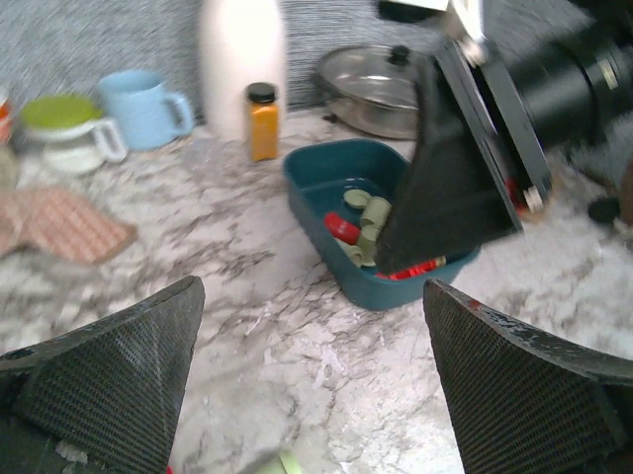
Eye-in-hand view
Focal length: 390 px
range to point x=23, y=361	6.9 centimeters
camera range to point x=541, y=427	7.1 centimeters
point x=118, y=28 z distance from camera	56.9 centimeters
